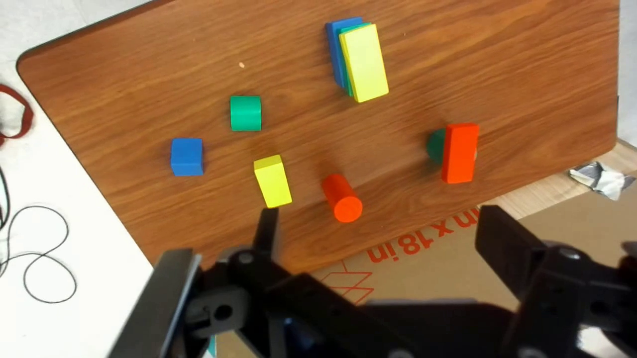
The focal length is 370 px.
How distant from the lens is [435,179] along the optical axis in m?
0.44

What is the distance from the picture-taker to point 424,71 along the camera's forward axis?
1.268 ft

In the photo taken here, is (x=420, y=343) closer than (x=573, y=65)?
Yes

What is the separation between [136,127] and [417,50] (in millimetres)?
292

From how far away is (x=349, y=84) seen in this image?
1.096ft

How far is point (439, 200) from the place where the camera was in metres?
0.45

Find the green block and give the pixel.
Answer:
(245, 113)

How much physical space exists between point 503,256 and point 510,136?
1.134 ft

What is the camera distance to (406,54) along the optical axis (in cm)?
37.7

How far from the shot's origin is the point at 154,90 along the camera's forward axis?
13.67 inches

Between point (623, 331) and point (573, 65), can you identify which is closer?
point (623, 331)

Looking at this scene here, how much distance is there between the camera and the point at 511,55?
396 mm

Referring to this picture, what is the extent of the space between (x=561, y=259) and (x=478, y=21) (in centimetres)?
33.6

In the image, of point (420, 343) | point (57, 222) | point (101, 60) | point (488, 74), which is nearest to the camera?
point (420, 343)

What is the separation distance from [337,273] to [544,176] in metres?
0.29

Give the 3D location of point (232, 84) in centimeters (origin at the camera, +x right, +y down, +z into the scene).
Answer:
(-8.4, -9.4, 35.8)

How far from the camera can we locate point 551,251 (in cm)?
11.9

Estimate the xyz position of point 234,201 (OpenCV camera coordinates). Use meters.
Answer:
(-0.094, 0.023, 0.407)
